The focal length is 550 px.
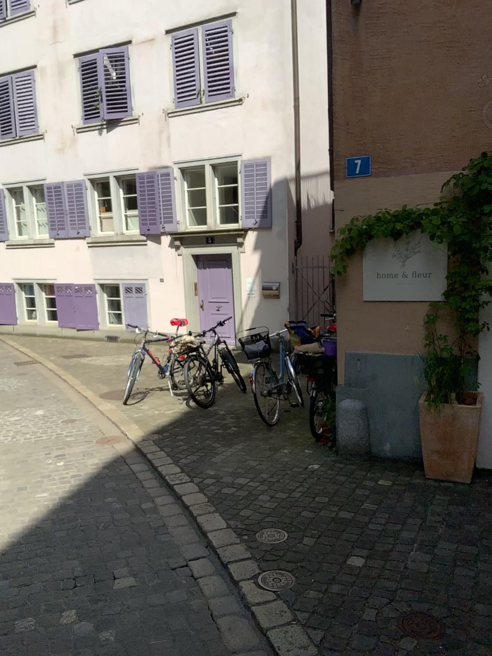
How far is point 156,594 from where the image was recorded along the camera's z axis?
276 centimetres

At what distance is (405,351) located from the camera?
455cm

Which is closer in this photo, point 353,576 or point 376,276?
point 353,576

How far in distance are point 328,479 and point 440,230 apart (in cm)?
206

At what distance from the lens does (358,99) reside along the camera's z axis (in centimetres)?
441

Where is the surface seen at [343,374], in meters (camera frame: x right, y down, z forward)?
(0.85, 0.42, 4.83)

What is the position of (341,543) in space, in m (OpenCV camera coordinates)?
(0.54, 1.24, 3.13)

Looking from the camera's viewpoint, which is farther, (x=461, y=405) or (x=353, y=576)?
(x=461, y=405)

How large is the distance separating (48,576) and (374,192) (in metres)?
3.55

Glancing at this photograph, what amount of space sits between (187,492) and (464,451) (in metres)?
2.08

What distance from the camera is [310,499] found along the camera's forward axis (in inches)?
149

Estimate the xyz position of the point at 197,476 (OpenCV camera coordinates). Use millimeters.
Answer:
(-393, 1192, 4340)

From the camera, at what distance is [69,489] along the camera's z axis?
422 centimetres

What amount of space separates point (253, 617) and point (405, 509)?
1.48 metres

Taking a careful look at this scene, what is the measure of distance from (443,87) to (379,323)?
73.9 inches

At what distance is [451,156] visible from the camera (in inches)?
165

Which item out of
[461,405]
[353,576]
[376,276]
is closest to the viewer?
[353,576]

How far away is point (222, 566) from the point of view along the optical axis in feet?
9.77

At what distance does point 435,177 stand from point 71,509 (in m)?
3.65

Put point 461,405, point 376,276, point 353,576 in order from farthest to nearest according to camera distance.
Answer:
point 376,276
point 461,405
point 353,576

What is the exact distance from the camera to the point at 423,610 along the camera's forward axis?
2.47 m

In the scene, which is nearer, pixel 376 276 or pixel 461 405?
pixel 461 405

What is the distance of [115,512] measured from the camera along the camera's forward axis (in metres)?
3.78
